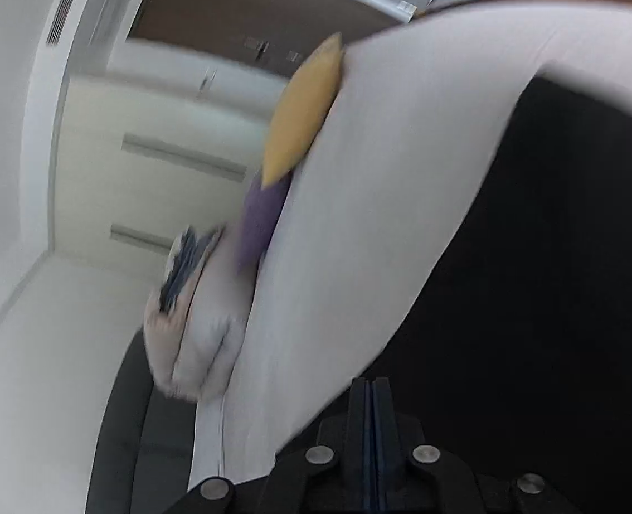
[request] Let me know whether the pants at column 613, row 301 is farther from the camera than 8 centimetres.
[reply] yep
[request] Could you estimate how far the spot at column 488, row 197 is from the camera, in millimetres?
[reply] It's about 221 millimetres away.
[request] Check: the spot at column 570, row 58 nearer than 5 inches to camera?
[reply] nope
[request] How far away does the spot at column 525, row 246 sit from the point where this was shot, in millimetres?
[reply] It's 175 millimetres away.
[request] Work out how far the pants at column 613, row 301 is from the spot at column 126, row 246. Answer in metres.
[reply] The distance is about 3.633 metres.
